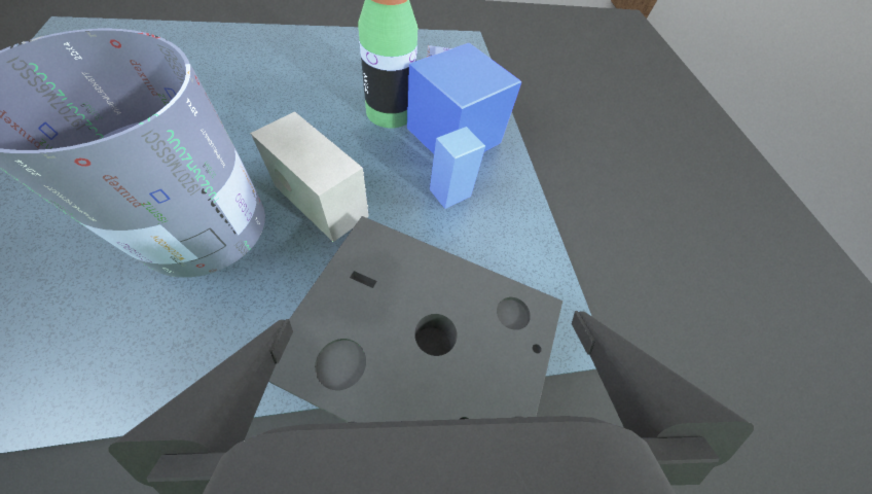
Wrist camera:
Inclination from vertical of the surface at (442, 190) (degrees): 1°
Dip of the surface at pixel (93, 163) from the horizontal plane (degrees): 90°
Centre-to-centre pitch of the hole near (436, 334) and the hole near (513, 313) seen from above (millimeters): 45 mm
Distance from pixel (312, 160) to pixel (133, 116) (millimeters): 102 mm
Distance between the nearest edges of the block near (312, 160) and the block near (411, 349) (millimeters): 14 mm
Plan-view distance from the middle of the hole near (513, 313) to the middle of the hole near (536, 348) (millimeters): 22 mm
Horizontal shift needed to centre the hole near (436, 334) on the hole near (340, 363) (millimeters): 49 mm
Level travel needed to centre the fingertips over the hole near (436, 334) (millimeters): 12 mm
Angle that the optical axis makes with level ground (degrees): 58°
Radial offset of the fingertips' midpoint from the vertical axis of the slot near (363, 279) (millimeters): 53 mm
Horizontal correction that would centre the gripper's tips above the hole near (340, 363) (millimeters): 41 mm
